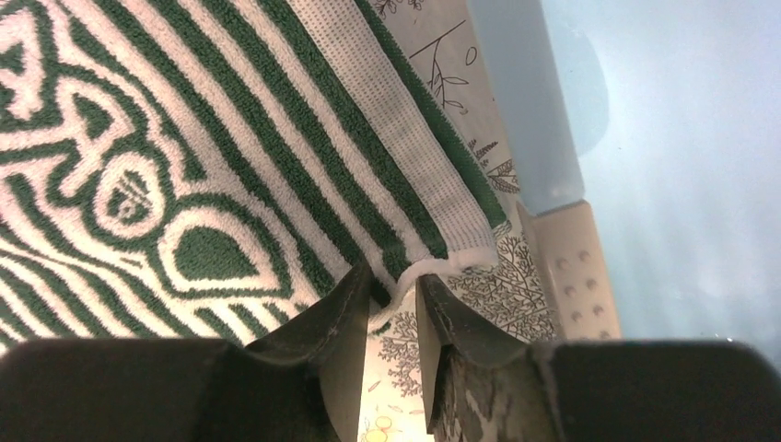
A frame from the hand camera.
* **the striped towel located at x=234, y=154 side-to-side offset from the fingertips (cm; count right as positive):** -6
* **TCP approach distance the striped towel located at x=234, y=154 (cm):** 3
